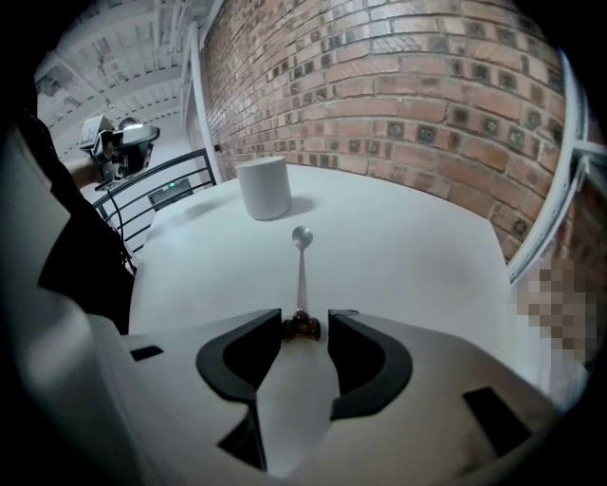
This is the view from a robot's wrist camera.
* **far object the spot at (258,214) vs the spoon:** the spot at (258,214)
* **the spot at (359,182) depth:** 368 mm
* **camera proximity the spot at (202,184) vs the spot at (271,312):** the spot at (271,312)
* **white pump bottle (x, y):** not in this picture
